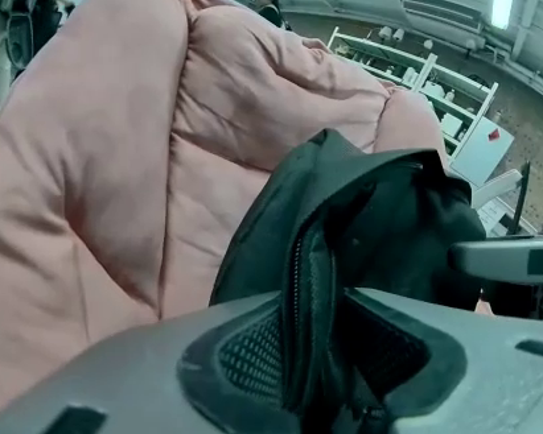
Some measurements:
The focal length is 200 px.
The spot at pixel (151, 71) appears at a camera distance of 0.171 m.
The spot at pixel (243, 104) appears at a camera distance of 0.242 m.
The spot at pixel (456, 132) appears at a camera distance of 1.845 m.
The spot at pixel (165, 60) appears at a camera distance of 0.182 m.
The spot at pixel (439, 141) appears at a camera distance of 0.311 m.
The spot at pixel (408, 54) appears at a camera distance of 1.941 m.
